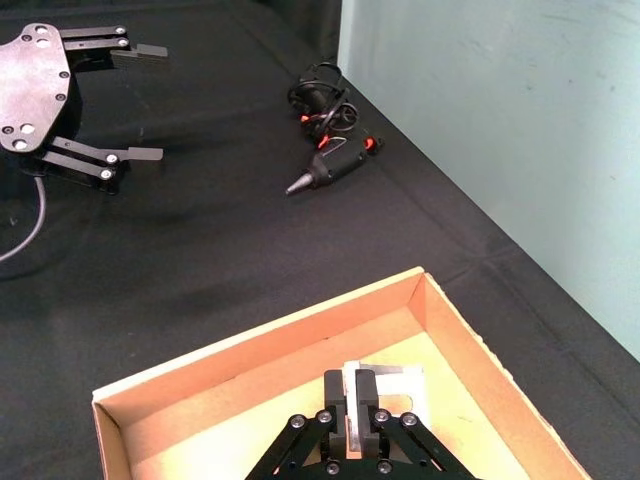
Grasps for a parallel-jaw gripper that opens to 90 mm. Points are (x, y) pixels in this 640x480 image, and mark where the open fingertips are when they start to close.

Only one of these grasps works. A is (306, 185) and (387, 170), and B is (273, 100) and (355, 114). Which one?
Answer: B

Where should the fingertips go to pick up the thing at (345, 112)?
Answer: [[288, 122], [372, 130]]

